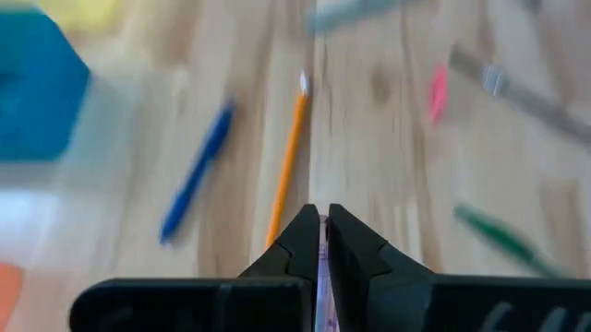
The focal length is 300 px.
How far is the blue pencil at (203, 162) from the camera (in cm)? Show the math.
Real size ≈ 14.0 cm
Opposite edges: (162, 243), (234, 103)
Size in the image = sqrt((234 - 162)^2 + (243 - 103)^2) = 157 px
Depth = focal length * real size / size in the image = 300 * 14.0 / 157 = 26.8 cm
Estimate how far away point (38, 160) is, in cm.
27.3
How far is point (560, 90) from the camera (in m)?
0.273
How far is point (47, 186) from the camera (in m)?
0.269
